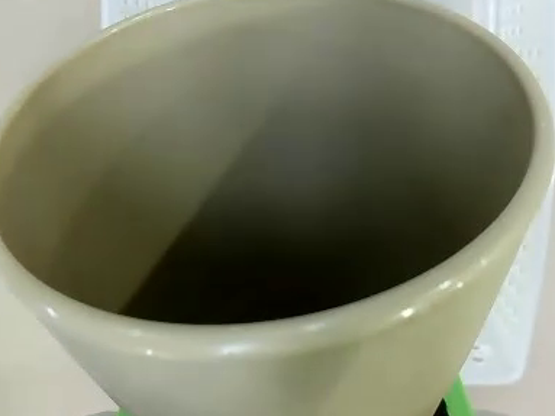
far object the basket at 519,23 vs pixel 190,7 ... The basket at 519,23.
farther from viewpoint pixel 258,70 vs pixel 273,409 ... Pixel 258,70.
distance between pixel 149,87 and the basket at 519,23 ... 25 cm.
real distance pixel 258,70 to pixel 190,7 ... 2 cm.
